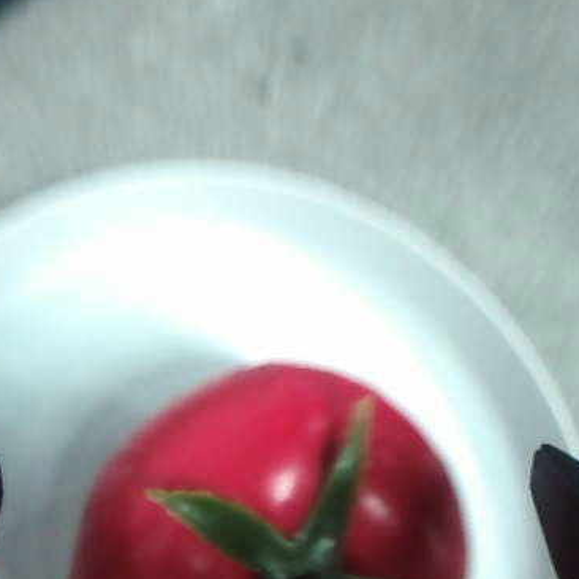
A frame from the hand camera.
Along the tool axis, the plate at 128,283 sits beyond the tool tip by 8.3cm.
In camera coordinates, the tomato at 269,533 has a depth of 12.0cm.
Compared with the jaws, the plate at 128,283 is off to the left.
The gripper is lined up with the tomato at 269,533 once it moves 0.1cm left and 0.8cm down.
